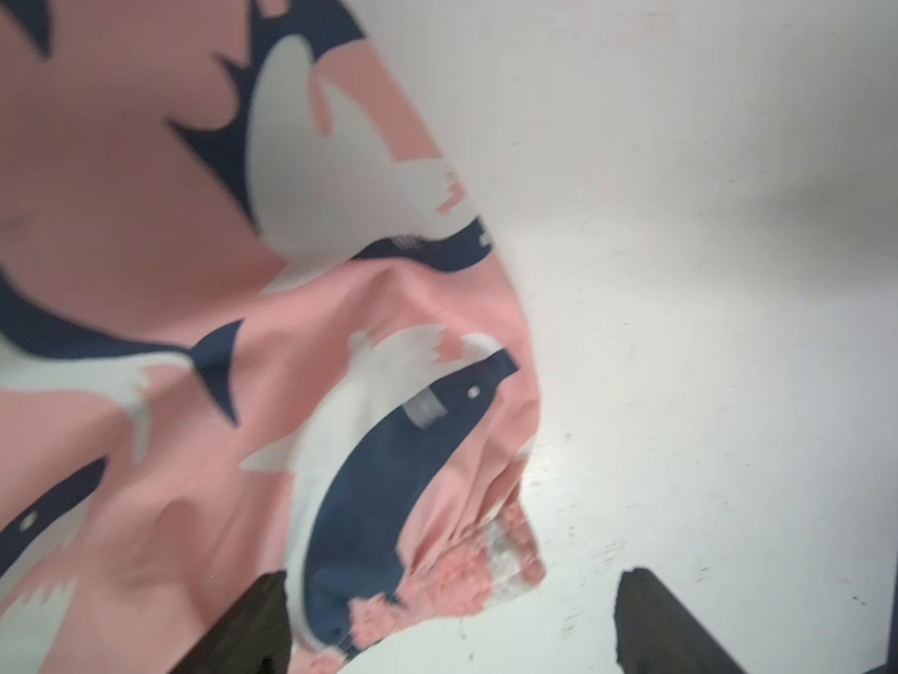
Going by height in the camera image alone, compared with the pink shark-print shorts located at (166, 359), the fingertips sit lower.
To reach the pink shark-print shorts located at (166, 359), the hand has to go left.
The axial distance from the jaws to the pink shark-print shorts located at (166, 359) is 8 centimetres.
